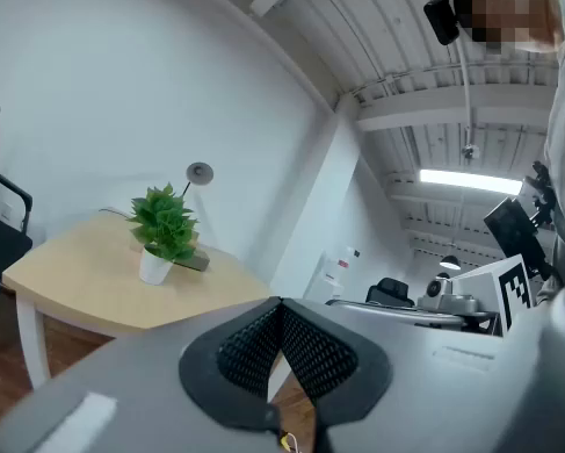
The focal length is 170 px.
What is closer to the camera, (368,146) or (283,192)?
(283,192)

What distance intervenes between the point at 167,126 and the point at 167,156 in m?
0.208

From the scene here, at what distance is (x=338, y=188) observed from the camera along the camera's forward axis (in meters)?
1.744

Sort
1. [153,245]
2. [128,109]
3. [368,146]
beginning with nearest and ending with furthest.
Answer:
[153,245] < [128,109] < [368,146]

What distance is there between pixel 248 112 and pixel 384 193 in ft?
8.928

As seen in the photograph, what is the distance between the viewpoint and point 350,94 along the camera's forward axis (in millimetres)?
1670

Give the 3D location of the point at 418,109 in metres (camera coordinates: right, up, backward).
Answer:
(1.285, 1.072, -1.208)

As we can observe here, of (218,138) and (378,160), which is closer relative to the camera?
(218,138)

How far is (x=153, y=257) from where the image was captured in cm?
42.7

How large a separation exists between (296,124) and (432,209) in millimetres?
3516

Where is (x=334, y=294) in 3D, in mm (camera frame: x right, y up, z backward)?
(555, -725, -1774)

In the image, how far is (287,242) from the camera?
1.502m

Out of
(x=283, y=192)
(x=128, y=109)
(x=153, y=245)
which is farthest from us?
(x=283, y=192)

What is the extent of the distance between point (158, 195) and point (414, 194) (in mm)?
3563

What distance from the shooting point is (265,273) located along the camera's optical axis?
153.1cm

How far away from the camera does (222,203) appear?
51.04 inches

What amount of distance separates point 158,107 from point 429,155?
310.2 cm

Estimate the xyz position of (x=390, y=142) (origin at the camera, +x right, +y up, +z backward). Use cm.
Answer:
(156.3, 119.2, -214.3)

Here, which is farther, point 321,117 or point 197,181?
point 321,117

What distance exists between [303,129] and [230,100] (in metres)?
0.775

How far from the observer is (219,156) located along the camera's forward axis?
1.200 meters

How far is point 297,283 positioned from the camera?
1.633 meters

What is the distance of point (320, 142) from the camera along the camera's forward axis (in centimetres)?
169.1
